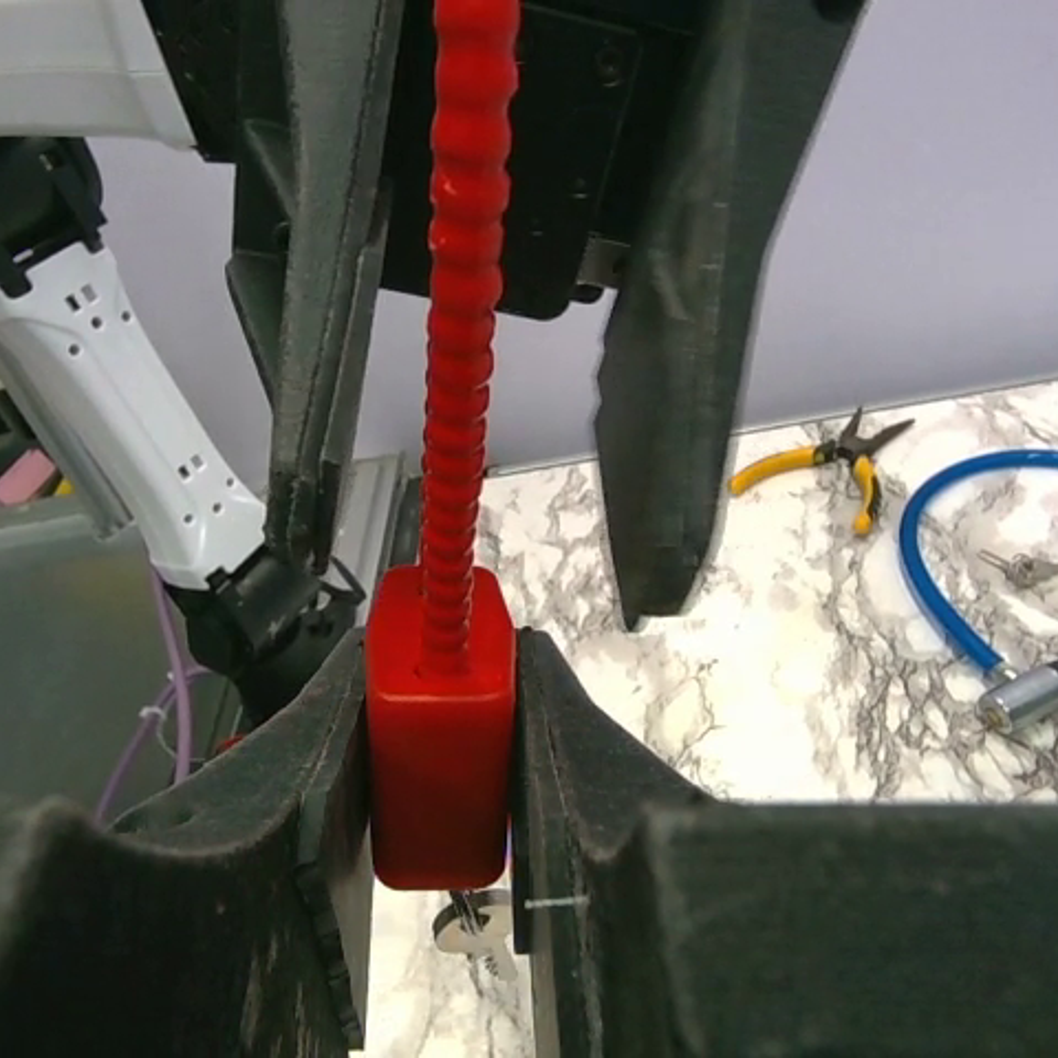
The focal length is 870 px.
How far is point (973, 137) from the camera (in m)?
0.638
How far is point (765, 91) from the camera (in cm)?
10.3
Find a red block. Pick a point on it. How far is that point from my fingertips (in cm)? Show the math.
Where the fingertips would meet: at (462, 649), depth ≈ 14.9 cm
Red block: at (437, 728), depth ≈ 10.3 cm
Forward = object depth − fingertip depth = 10.3 − 14.9 = -4.6 cm
Right of the fingertips ≈ -0.1 cm
Down from the fingertips ≈ 0.3 cm
Total distance = √(forward² + right² + down²) = √((-4.6)² + (-0.1)² + 0.3²) = 4.6 cm
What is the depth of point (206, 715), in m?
0.637
